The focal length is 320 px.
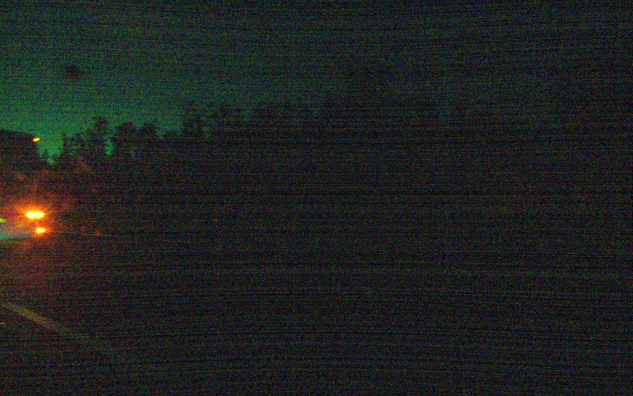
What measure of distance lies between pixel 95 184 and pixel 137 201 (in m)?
14.4

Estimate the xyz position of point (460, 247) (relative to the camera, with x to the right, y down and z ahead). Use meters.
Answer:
(5.27, 1.52, 11.87)

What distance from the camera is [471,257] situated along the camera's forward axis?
9990 mm

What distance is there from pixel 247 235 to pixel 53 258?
27.7 ft

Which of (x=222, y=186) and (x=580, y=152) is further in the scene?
(x=222, y=186)

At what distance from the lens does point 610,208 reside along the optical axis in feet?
63.3

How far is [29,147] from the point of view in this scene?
1038 cm

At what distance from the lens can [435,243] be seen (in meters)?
12.6

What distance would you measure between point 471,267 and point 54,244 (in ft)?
51.2

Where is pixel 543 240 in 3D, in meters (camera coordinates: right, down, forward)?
(7.25, 1.11, 10.36)

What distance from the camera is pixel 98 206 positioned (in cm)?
6075

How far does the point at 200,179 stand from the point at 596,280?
205ft

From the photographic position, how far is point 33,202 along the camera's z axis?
10413 millimetres

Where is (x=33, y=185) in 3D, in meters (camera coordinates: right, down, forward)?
(-9.11, -0.56, 10.40)

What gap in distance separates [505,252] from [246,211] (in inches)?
2420

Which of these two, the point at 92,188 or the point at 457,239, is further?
the point at 92,188

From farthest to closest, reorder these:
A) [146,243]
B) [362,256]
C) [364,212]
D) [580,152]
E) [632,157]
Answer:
[632,157], [580,152], [364,212], [146,243], [362,256]

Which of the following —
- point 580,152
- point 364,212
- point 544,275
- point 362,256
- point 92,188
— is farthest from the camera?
point 92,188

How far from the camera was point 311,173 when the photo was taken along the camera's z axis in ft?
193

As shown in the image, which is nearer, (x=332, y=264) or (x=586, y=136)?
(x=332, y=264)

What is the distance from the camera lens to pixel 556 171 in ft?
115

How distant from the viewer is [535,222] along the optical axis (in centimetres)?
1612

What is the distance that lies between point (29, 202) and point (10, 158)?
1.37 metres
